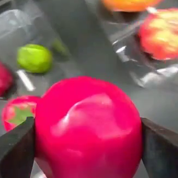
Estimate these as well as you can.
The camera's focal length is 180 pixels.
Find the distance between the round glossy red toy fruit at (x=87, y=132) and the camera. Give it in centimeters. -> approx. 8.2 cm
Which is farther out, the point at (x=12, y=70) or the point at (x=32, y=134)? -> the point at (x=12, y=70)
How far into the scene is the point at (x=77, y=46), counting from the camera in centimeters? -> approx. 31.4 cm
Depth reading at the point at (x=23, y=26) in centimeters? -> approx. 30.0 cm
